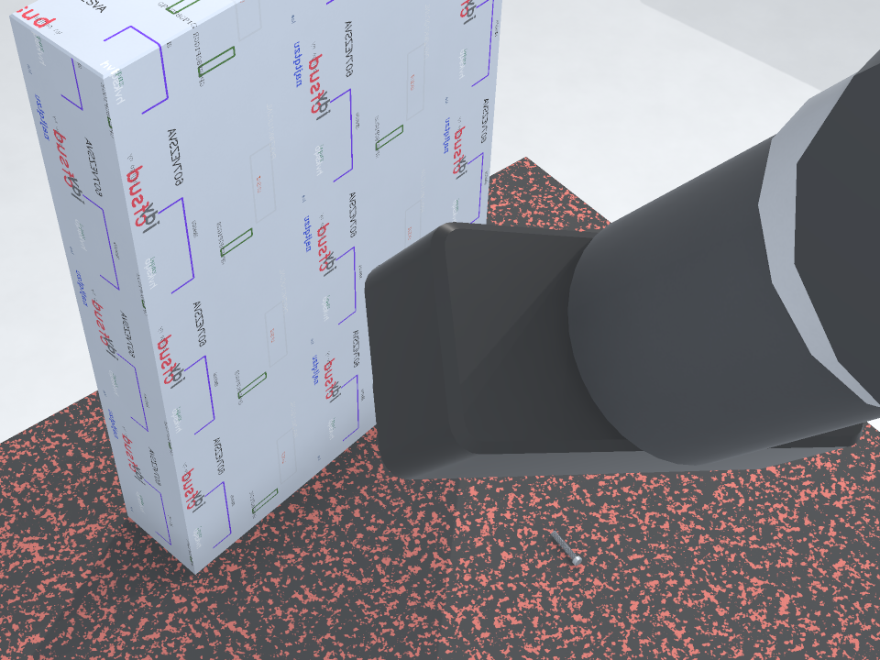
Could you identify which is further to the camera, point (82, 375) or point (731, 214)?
point (82, 375)

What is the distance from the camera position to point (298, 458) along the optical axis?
27.24 inches

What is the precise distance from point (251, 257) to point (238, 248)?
11mm

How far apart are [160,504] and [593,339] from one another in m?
0.353

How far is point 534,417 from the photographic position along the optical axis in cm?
35.1

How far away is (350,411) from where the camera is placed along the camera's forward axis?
70.8cm

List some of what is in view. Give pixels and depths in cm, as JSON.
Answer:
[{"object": "box", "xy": [247, 222], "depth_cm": 55.6}]

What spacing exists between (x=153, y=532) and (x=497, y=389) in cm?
37.7

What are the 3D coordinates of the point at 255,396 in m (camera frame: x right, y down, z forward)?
(-0.083, 0.030, 0.630)

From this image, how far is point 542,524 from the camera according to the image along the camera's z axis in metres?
0.699

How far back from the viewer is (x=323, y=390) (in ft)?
2.215

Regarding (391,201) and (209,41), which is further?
(391,201)

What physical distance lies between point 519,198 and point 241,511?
28.7cm

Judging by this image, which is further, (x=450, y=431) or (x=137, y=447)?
(x=137, y=447)

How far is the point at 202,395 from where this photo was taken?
0.596 metres

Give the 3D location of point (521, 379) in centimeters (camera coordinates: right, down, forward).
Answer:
(2.0, 1.2, 35.1)

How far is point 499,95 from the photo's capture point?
209.6cm

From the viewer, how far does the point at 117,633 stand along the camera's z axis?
2.140 ft
